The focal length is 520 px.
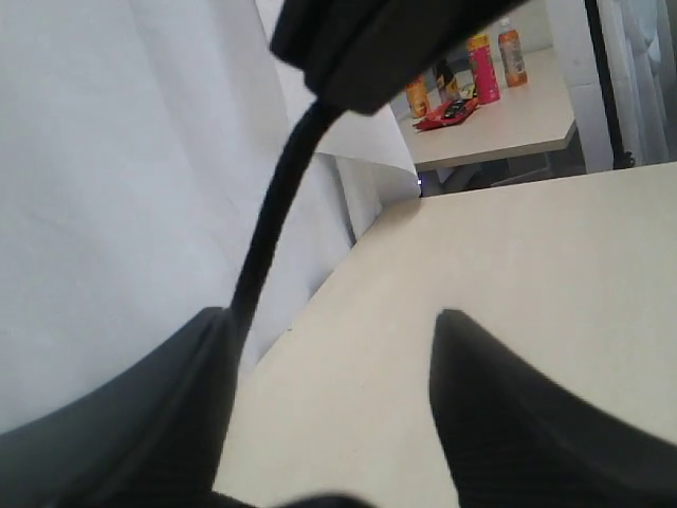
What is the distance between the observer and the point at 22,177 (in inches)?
17.45

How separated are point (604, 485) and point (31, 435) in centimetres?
6.5

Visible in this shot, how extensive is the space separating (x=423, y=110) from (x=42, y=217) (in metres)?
1.43

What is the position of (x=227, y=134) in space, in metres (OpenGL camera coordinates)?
(-0.141, 0.124, -0.676)

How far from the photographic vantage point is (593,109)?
954mm

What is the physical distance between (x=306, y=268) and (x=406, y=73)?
703 millimetres

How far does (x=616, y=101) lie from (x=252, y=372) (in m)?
0.77

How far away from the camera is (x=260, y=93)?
0.75 m

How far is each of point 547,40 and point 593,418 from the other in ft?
7.39

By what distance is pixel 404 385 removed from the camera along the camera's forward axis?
53.2 cm

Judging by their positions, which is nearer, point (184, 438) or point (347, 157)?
point (184, 438)

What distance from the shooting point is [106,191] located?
509mm

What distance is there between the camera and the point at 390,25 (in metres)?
0.08

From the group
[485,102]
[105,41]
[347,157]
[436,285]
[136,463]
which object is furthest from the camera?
[485,102]

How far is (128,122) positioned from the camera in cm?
54.5

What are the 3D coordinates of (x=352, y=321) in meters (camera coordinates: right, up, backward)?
(0.021, -0.119, -0.681)

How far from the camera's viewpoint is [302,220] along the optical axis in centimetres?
79.8

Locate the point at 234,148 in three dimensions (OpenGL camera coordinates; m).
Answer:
(-0.134, 0.107, -0.684)

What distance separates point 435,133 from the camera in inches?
59.36

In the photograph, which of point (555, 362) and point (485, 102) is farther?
point (485, 102)

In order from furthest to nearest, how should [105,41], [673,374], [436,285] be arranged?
[436,285] > [105,41] > [673,374]
